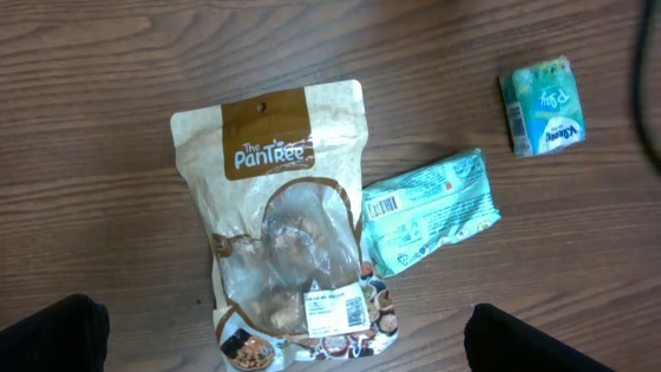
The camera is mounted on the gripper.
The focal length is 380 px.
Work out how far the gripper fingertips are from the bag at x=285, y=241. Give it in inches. 8.1 inches.
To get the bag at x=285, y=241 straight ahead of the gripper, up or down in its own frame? Down.
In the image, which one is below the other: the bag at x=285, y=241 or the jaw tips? The jaw tips.
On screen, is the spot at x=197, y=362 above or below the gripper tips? Below.
